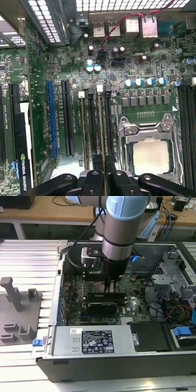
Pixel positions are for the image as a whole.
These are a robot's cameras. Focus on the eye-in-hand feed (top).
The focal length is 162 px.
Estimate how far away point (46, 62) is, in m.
0.189
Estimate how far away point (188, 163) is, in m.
0.200
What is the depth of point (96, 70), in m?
0.190
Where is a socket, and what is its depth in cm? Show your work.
Location: (149, 157)
Edge pixels: (120, 150), (178, 147)
Apparent span = √((178 - 120)² + (150 - 147)²) = 58 px
Actual span ≈ 7.2 cm
Distance from the camera = focal length · actual span / apparent span = 162 · 7.2 / 58 = 20.1 cm
